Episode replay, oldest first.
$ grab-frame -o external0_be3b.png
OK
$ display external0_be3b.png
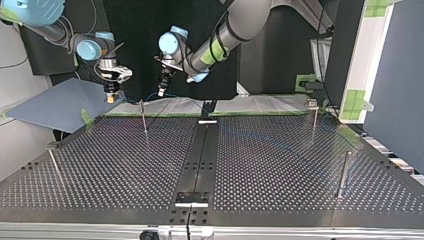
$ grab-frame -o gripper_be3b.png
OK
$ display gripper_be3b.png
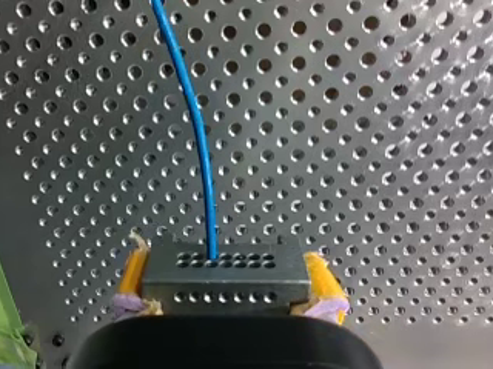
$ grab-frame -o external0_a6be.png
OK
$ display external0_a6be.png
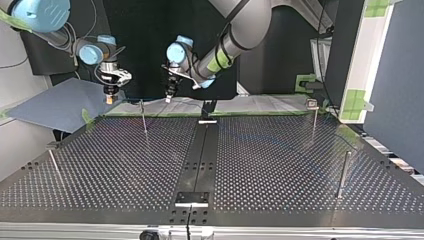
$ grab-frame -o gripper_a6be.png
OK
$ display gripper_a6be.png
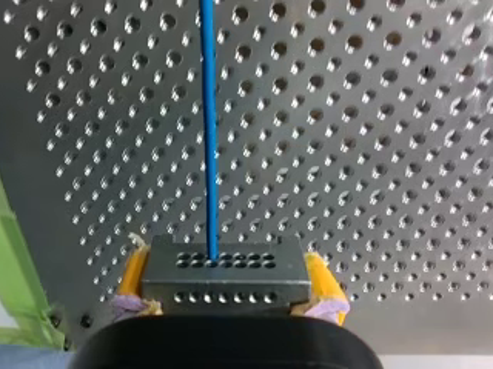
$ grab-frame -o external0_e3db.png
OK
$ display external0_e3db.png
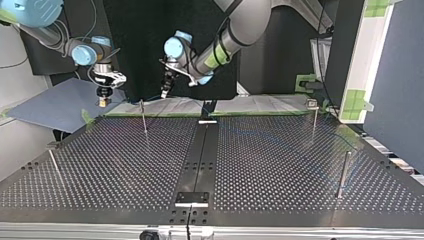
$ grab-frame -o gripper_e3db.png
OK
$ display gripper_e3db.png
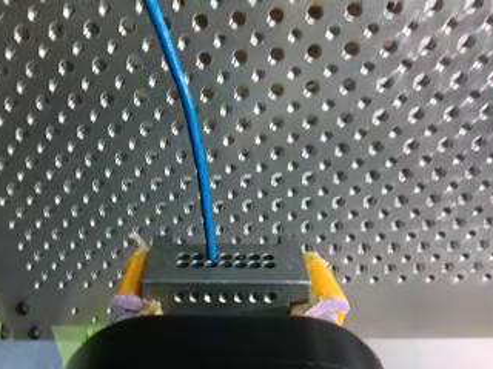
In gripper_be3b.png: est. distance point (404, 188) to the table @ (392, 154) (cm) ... 2.9
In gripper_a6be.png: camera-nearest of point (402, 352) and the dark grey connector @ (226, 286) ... dark grey connector @ (226, 286)
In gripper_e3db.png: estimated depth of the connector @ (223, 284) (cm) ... 11.1
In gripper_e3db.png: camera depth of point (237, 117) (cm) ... 28.0
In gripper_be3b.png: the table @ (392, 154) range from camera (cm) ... 31.0
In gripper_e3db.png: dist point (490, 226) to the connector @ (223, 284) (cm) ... 27.1
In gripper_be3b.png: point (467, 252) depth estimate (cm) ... 34.5
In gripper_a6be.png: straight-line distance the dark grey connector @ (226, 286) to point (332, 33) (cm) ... 18.7
